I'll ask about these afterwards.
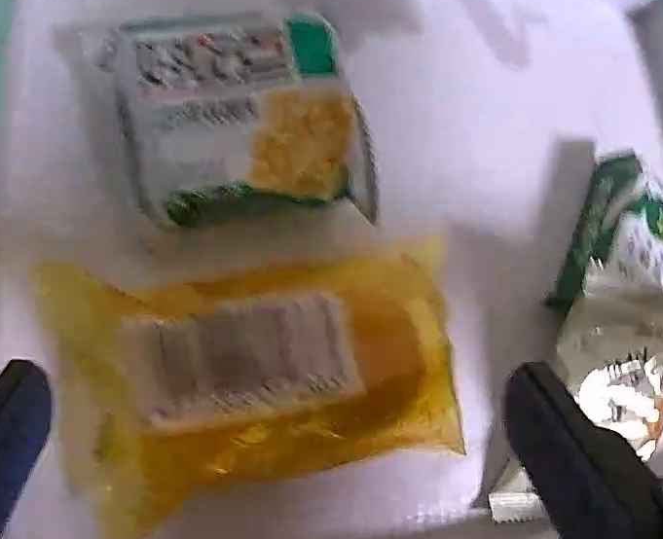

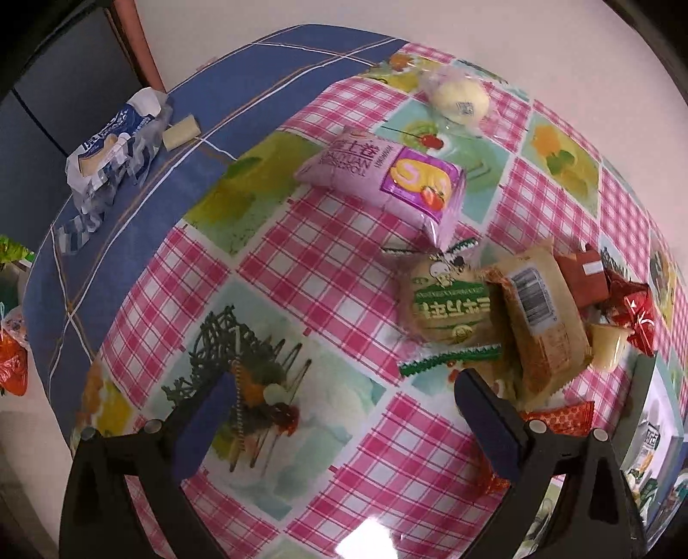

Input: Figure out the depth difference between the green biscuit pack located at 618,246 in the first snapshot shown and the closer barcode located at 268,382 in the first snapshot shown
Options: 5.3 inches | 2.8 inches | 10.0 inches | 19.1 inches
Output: 2.8 inches
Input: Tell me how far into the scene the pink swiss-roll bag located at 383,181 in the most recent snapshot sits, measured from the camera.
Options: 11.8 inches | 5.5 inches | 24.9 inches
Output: 5.5 inches
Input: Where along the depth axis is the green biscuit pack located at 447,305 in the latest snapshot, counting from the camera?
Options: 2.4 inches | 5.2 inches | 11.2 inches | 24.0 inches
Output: 5.2 inches
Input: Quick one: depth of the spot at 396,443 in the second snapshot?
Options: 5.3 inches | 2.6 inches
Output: 5.3 inches
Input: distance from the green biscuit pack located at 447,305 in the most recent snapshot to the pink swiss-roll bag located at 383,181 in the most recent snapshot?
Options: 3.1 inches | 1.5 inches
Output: 3.1 inches
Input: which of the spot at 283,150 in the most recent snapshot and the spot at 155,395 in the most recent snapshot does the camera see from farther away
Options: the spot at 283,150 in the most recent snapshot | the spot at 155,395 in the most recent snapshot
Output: the spot at 283,150 in the most recent snapshot
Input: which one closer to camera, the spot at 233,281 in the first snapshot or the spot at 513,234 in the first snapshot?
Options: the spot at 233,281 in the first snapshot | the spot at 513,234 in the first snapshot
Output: the spot at 233,281 in the first snapshot
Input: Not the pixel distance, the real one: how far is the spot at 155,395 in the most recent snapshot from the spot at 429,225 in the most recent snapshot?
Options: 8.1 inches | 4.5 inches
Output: 8.1 inches
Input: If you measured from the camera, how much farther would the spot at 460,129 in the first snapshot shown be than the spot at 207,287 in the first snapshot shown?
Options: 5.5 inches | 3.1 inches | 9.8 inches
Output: 3.1 inches
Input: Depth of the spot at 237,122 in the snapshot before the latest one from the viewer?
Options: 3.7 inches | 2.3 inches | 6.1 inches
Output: 6.1 inches
